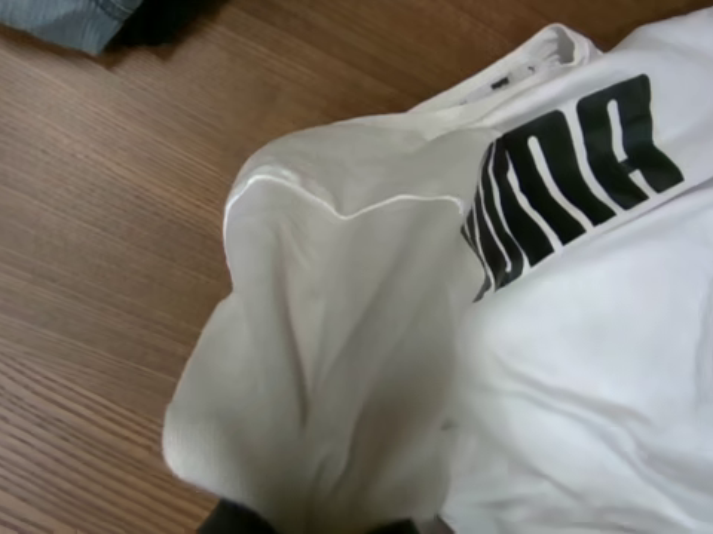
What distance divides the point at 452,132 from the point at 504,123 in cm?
3.7

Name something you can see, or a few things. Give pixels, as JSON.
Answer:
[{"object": "white cloth", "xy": [330, 373]}]

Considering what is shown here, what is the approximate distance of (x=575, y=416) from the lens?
1.067 ft

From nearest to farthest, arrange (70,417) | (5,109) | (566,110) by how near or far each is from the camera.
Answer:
(5,109)
(70,417)
(566,110)

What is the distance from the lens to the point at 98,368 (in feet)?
0.92

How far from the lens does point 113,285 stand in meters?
0.28

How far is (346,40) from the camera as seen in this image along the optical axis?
307 mm

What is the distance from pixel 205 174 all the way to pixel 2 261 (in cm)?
12.9

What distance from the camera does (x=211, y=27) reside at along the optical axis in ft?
0.94

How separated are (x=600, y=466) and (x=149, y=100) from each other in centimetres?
37.2

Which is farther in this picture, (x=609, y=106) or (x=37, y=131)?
(x=609, y=106)

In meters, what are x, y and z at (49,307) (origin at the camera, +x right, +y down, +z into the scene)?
(-0.183, 0.024, 0.272)

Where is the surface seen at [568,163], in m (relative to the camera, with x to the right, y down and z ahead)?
(0.142, -0.070, 0.337)

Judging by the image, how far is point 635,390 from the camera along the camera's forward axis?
1.112 feet

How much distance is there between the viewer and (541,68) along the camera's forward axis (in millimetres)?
334

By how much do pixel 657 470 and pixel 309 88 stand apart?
35.1 cm

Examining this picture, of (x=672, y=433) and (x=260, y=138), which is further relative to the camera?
(x=672, y=433)

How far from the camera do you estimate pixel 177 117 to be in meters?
0.28
